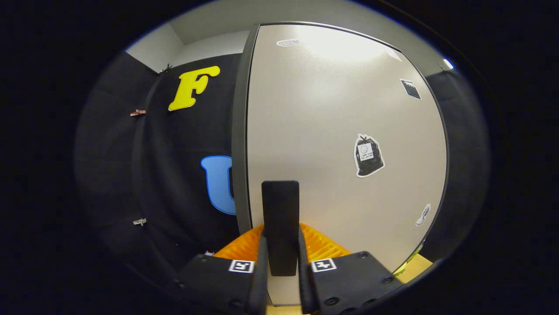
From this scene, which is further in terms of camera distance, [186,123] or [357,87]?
[186,123]

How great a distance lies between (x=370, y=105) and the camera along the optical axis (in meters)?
0.15

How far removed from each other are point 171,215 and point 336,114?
2.760 ft

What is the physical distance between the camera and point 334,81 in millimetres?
131

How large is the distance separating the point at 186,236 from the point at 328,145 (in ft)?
2.78

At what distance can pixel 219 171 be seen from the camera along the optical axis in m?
0.57

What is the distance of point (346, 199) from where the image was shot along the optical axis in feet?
0.44

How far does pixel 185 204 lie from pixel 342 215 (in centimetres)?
70.1

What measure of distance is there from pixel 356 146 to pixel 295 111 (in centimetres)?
7.6

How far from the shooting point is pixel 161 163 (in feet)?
1.70

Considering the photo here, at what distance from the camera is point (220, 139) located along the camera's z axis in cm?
57.9

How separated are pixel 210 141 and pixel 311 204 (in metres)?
0.58

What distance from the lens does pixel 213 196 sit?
0.56 m

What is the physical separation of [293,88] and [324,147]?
3.13 inches

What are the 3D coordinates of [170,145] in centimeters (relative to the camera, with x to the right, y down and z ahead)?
(-55.1, -10.0, 54.1)

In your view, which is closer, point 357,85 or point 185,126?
point 357,85

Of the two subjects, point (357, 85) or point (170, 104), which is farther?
point (170, 104)

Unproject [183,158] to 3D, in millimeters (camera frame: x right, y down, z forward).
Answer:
(-468, -27, 557)

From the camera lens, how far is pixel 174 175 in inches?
21.37

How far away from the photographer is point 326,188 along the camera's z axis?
13.3 centimetres

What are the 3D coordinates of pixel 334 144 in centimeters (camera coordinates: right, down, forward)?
(5.2, -2.2, 13.7)
